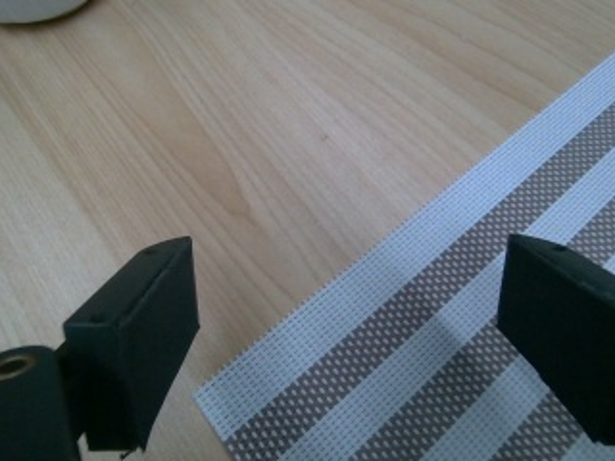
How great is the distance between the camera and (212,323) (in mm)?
116

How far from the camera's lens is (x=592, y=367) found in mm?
67

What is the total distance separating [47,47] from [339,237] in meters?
0.13

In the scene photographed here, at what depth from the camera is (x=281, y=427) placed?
105 mm

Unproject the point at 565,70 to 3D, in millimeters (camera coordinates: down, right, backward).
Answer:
(-62, 99, -158)

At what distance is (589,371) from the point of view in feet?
0.22

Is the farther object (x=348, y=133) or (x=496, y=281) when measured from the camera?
(x=348, y=133)

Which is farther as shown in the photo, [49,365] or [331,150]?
[331,150]

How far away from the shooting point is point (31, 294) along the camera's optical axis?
119 mm

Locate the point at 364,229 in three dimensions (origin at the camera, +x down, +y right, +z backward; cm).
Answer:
(0.0, 1.7, -12.8)

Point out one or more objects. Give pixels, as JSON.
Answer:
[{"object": "white cup", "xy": [20, 6]}]

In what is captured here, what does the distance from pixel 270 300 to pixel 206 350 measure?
0.071 ft

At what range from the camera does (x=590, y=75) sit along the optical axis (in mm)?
156

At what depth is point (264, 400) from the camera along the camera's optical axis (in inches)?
4.23

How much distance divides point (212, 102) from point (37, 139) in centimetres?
5.9

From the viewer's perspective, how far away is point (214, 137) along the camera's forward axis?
14.2cm

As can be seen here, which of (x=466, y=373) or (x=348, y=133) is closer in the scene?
(x=466, y=373)

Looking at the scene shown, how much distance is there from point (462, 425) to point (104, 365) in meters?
0.09
